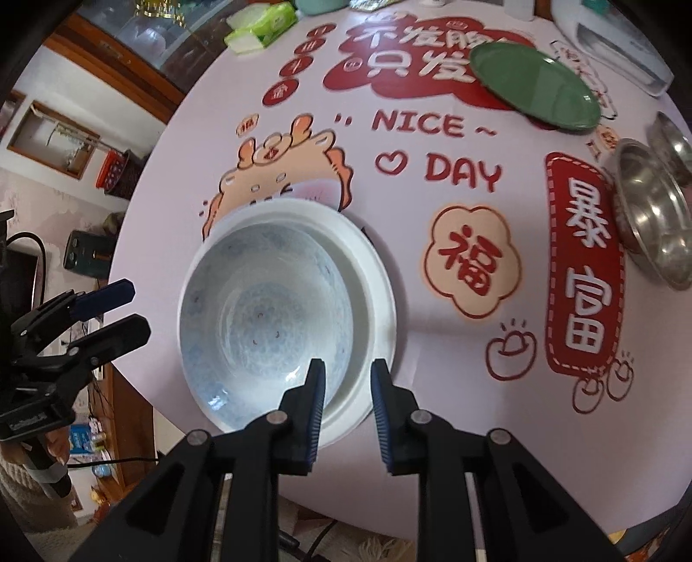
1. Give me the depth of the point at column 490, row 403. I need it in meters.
0.172 meters
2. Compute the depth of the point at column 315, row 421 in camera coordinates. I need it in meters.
0.084 meters
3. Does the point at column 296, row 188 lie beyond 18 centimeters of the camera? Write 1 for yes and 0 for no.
1
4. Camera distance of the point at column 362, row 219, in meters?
0.220 meters
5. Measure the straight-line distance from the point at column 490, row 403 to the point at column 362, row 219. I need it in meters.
0.184 meters
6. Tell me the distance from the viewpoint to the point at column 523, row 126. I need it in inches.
7.2 inches
